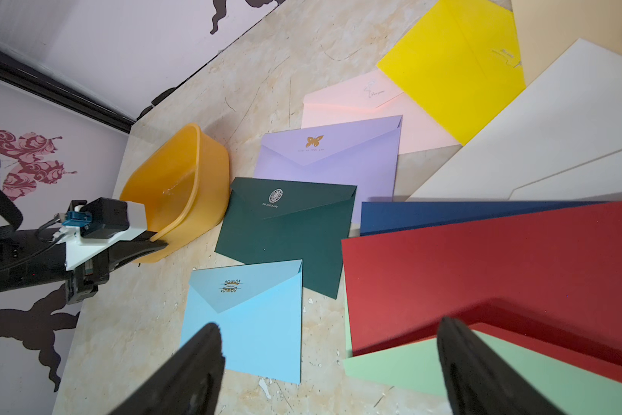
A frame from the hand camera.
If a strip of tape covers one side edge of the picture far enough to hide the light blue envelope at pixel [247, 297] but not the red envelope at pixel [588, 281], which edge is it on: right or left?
Left.
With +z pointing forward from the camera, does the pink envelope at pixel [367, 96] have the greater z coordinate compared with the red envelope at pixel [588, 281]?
Yes.
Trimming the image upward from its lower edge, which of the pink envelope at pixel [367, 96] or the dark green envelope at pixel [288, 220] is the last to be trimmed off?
The pink envelope.
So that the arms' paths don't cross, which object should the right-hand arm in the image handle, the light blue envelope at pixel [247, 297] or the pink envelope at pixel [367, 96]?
The pink envelope.
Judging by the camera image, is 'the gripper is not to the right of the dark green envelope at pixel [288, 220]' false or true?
False.
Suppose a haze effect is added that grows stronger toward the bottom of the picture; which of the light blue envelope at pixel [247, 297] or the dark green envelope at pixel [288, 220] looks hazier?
The light blue envelope.
